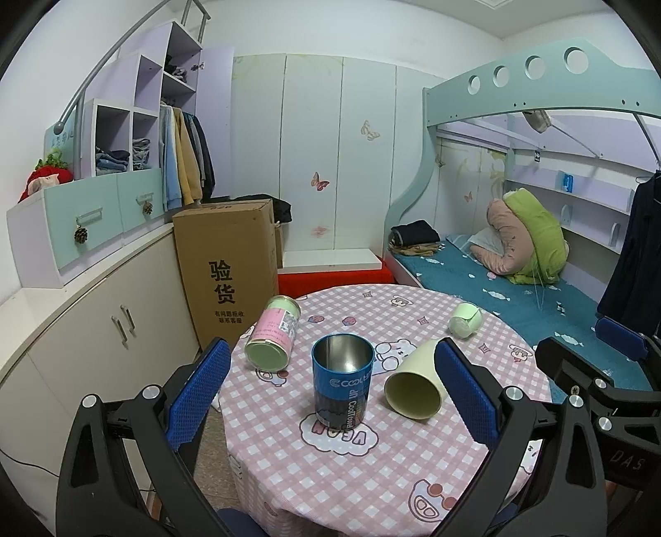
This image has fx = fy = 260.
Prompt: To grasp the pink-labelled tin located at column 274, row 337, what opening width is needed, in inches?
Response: 2.6 in

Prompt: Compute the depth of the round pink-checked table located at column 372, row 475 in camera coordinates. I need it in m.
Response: 0.211 m

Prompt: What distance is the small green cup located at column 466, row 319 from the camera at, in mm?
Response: 413 mm

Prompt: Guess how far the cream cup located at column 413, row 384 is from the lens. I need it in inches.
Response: 12.5 in

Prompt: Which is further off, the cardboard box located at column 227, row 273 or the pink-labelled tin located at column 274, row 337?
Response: the cardboard box

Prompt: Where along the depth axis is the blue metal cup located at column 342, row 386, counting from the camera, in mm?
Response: 236 mm

